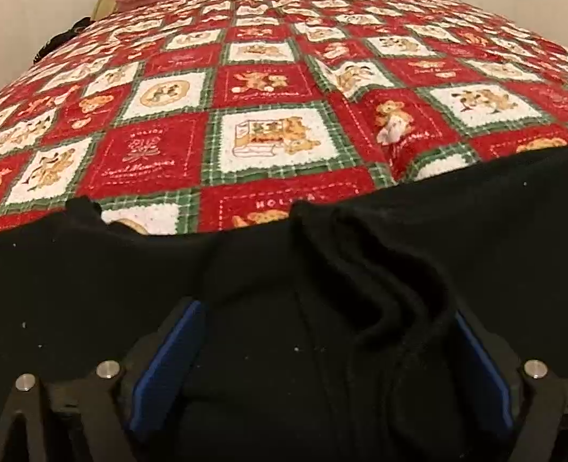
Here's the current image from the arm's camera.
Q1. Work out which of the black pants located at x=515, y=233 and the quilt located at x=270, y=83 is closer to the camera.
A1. The black pants is nearer.

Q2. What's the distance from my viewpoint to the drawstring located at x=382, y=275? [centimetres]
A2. 10.4cm or so.

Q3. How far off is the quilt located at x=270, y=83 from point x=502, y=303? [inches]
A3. approx 9.9in

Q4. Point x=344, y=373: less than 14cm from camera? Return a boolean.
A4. True

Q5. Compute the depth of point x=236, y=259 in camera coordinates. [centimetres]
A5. Looks like 12.0cm.

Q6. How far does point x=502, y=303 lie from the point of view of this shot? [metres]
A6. I'd say 0.096m.

